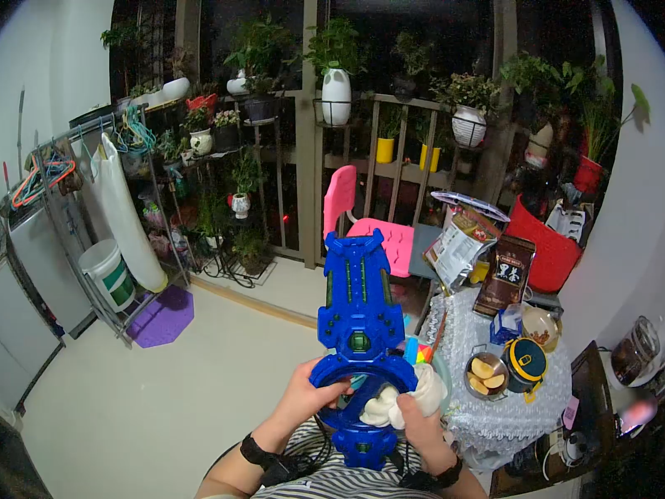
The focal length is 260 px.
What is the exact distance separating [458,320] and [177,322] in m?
1.505

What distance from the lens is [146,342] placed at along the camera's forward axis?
1.166 m

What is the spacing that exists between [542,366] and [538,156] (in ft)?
2.591

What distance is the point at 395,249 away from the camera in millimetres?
1137

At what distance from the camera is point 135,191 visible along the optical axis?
1.453 metres

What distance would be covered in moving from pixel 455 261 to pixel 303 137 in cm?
90.8

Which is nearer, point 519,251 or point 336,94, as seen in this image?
point 519,251

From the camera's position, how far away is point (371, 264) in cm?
27.2

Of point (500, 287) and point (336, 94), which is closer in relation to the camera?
point (500, 287)

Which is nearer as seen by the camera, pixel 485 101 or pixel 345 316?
pixel 345 316

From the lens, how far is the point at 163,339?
121.3 cm

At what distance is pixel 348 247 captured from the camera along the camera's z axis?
273mm

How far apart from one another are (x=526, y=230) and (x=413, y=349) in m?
0.728

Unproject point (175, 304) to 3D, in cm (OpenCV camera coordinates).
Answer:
(-103.0, 36.4, 143.2)

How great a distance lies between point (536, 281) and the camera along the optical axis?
81.4 cm

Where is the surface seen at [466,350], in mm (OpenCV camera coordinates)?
(383, 286, 619)

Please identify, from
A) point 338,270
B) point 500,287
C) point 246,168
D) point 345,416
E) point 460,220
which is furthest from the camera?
point 246,168

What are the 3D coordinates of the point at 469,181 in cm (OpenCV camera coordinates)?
(65.8, -32.5, 107.9)

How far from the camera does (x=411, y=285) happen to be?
55.31 inches

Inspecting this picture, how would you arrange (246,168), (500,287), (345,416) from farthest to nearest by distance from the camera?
(246,168), (500,287), (345,416)

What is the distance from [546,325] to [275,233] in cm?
156.4

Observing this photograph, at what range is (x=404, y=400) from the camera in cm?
28.0

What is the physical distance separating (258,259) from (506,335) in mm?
1346
